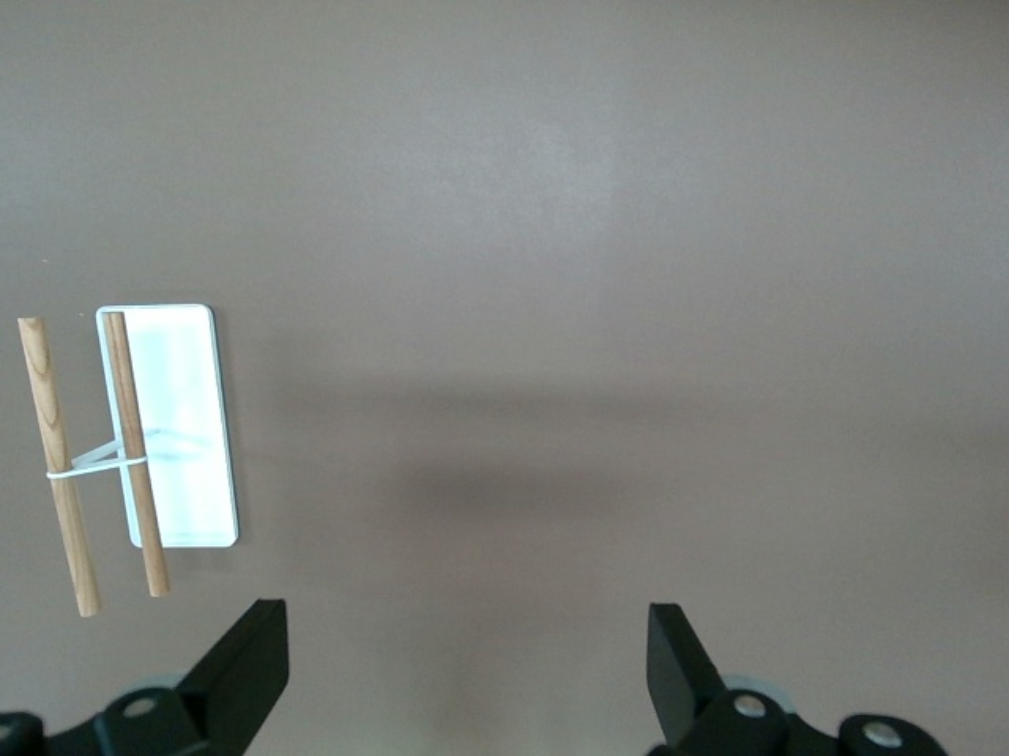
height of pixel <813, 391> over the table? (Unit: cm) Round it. 0 cm
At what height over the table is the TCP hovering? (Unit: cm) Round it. 41 cm
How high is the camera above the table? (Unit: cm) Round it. 56 cm
